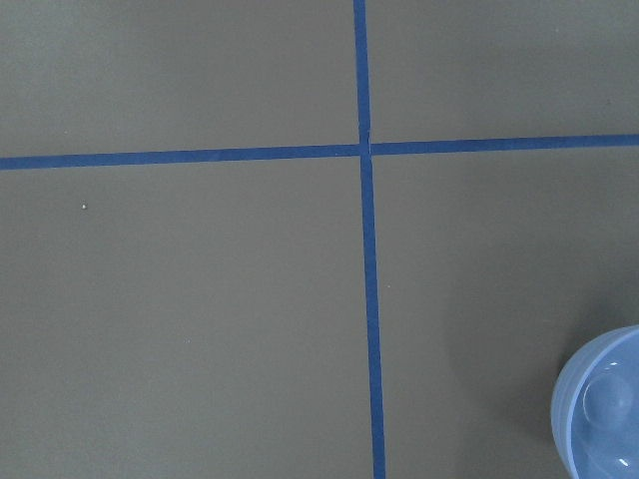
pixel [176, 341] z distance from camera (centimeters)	37.9
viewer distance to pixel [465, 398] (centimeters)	38.0
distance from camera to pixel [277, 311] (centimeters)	38.0
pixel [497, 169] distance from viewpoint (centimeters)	38.3
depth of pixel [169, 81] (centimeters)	38.2
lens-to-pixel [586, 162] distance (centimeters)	38.4
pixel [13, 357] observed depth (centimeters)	37.7
